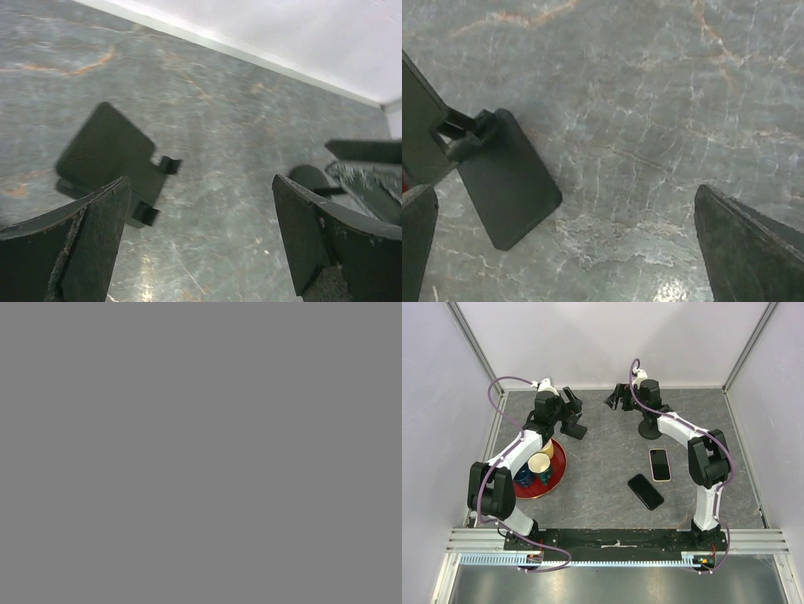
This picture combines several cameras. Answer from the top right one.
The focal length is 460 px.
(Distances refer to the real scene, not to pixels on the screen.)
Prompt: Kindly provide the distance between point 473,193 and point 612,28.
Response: 18.8 cm

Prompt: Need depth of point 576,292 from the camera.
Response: 33.2 cm

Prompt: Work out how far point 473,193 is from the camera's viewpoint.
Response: 39.8 cm

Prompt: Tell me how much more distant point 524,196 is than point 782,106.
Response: 6.3 cm

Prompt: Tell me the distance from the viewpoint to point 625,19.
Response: 38.8 cm

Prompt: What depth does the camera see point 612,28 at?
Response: 39.1 cm

